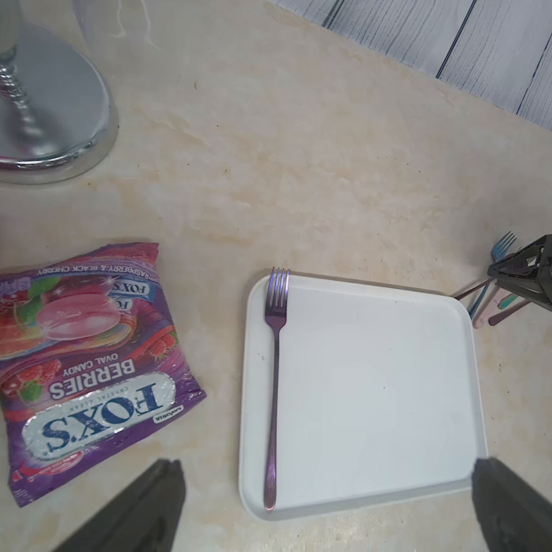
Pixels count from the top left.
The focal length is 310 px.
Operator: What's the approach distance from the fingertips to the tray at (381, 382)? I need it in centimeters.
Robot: 21.1cm
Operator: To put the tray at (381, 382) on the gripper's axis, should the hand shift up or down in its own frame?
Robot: down
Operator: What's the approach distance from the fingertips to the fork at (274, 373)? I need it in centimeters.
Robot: 17.7cm
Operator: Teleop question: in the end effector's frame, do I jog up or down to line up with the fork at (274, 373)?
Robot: down
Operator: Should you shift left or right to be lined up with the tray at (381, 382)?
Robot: right
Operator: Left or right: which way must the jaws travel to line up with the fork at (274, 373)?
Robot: left
